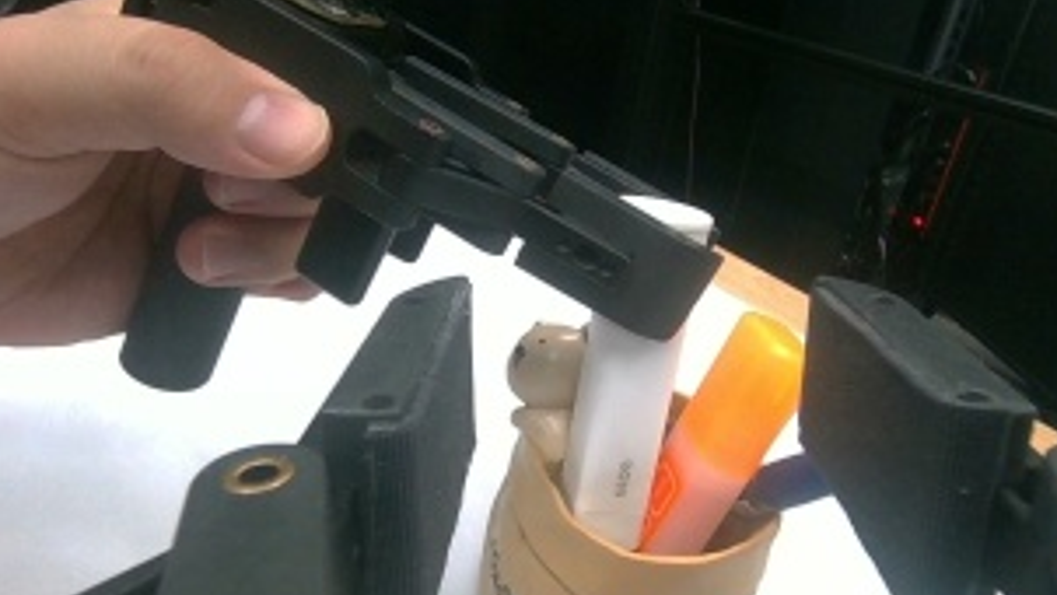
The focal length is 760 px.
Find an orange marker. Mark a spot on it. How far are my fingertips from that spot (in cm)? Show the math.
Where the fingertips would meet: pixel (622, 331), depth ≈ 11.2 cm
Orange marker: pixel (733, 418), depth ≈ 18.7 cm
Ahead = object depth − fingertip depth = 18.7 − 11.2 = 7.5 cm
Right of the fingertips ≈ 3.3 cm
Down from the fingertips ≈ 2.6 cm
Distance = √(ahead² + right² + down²) = √(7.5² + 3.3² + 2.6²) = 8.6 cm
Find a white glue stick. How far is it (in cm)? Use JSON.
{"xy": [624, 393], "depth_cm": 18.0}
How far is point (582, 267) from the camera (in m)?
0.161
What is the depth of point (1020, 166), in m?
1.805
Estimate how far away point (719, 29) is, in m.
1.433
